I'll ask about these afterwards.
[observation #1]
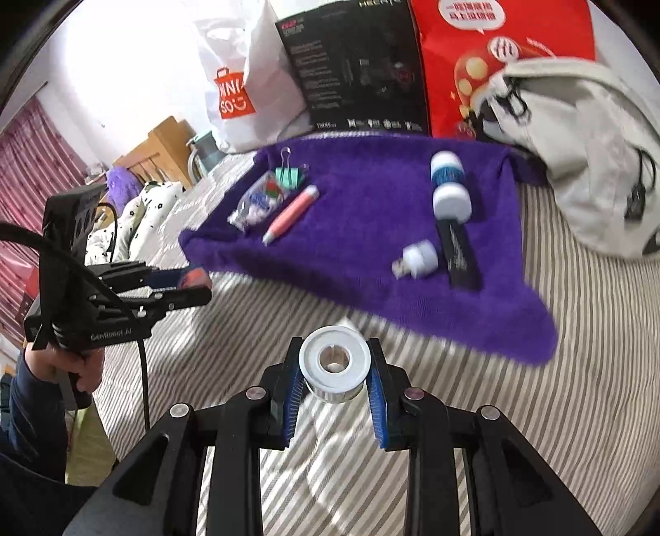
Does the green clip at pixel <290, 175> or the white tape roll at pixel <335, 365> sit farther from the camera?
the green clip
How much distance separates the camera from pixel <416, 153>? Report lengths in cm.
26.7 centimeters
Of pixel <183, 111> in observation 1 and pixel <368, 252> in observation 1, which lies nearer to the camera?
pixel <368, 252> in observation 1
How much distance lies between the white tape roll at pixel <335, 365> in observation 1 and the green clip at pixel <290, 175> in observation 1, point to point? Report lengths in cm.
27.5 centimeters
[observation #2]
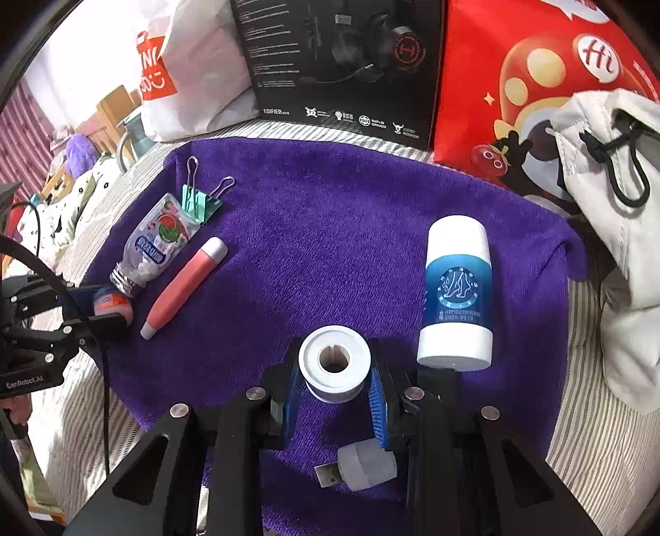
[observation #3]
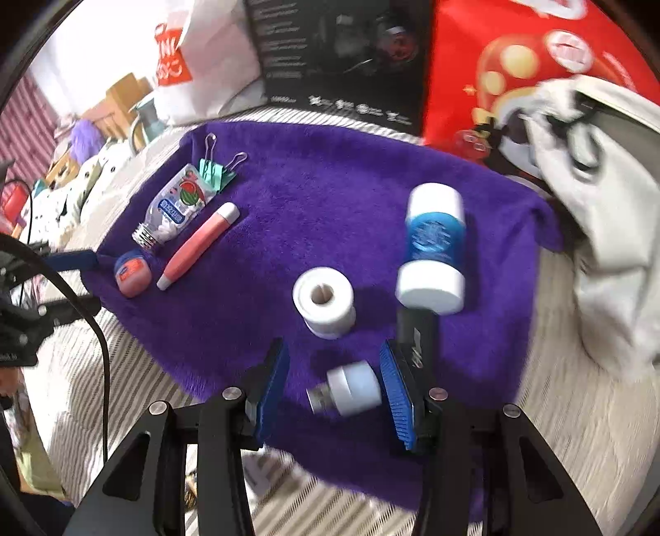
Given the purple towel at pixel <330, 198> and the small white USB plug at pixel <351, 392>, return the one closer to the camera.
the small white USB plug
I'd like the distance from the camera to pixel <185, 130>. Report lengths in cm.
30.7 centimeters
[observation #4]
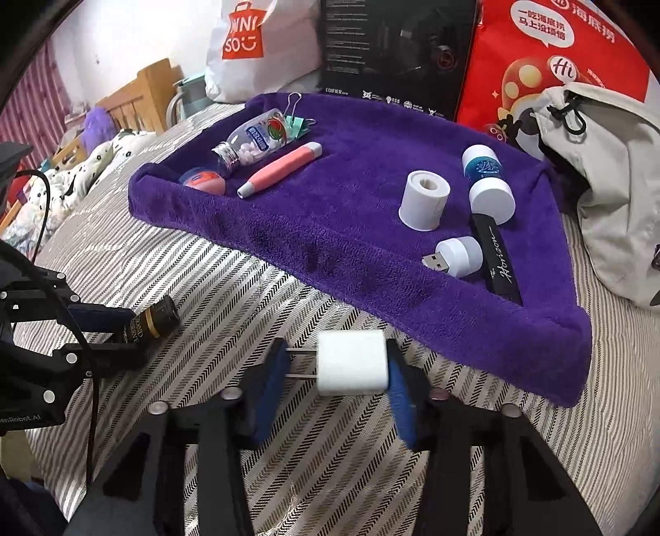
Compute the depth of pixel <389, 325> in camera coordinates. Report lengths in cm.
13.1 centimeters
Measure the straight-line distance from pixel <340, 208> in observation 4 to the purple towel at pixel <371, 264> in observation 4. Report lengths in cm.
7.8 centimeters
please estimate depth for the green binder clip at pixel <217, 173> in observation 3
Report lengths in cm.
19.8 centimeters
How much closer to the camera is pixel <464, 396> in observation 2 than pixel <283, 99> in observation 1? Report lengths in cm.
24.2 centimeters
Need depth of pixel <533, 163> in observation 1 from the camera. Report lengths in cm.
19.6 centimeters
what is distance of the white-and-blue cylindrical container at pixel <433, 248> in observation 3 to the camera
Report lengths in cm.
12.4 centimeters
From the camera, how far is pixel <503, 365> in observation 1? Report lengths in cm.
14.4 centimeters
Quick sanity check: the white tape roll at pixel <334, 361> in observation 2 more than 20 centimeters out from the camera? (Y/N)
N
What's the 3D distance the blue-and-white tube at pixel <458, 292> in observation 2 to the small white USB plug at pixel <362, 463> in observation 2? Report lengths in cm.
8.4 centimeters
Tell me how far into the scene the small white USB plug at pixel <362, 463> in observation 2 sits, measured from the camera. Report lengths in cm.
8.5 centimeters
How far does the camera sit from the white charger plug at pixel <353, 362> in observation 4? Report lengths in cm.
10.0 centimeters
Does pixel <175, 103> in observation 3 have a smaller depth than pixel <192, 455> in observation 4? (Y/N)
N
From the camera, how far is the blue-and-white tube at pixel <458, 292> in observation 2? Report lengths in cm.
10.2 centimeters
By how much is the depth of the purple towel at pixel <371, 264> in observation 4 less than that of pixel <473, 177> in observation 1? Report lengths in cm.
12.6 centimeters
